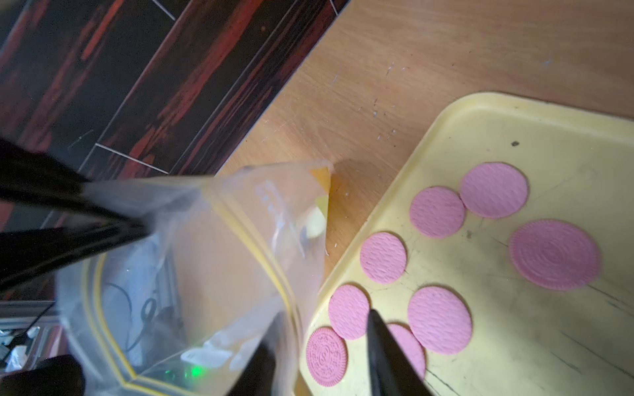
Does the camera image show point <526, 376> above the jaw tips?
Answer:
No.
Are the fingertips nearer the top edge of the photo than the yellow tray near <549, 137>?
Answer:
No.
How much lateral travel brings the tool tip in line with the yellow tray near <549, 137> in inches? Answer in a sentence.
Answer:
The side-to-side move that centers the gripper on the yellow tray near <549, 137> is 6.8 inches right.
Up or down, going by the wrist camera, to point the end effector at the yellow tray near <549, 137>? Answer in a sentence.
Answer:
To point right at the yellow tray near <549, 137>, the image-frame shift for the gripper is up.
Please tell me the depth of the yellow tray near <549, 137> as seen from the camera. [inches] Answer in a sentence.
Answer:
The depth at the yellow tray near <549, 137> is 6.7 inches.
